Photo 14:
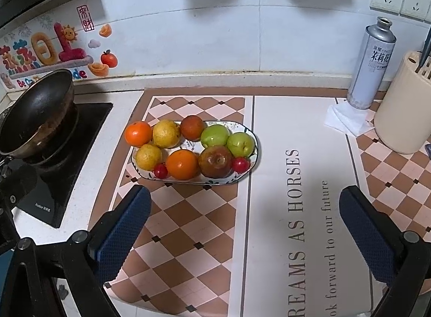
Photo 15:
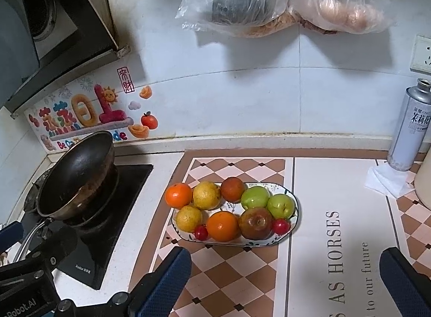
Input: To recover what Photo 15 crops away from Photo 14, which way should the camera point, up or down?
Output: down
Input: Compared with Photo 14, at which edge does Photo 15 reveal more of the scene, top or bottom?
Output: top
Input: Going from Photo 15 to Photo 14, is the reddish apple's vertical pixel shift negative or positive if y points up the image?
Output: positive
